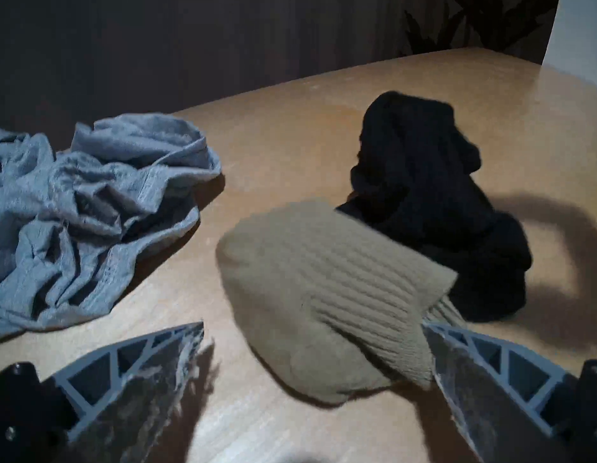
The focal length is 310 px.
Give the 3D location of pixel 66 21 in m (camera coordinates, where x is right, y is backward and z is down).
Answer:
(-0.522, -0.583, -0.468)

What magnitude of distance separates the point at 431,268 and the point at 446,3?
4.474 ft

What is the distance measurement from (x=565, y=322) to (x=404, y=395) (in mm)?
102

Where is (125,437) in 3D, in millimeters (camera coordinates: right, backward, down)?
(-41, -65, 48)

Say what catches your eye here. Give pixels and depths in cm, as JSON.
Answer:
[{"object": "olive-tan knit", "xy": [328, 293], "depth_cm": 11.0}, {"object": "black garment", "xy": [433, 196], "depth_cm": 13.9}, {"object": "grey garment", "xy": [45, 218], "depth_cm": 14.4}]

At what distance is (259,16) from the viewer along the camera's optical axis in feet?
2.85

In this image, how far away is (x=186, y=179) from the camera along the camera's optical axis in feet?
0.64

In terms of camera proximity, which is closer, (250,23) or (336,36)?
(250,23)

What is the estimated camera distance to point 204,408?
11.4 cm

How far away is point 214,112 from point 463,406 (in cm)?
35.2

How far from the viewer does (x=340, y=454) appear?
0.10m

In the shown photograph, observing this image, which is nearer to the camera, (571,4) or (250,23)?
(571,4)

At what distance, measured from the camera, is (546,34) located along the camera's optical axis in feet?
2.81

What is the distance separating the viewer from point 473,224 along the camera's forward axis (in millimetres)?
142

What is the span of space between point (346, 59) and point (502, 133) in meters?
0.98

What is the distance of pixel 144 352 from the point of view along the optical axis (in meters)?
0.08

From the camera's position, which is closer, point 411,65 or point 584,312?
point 584,312

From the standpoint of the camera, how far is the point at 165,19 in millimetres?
740
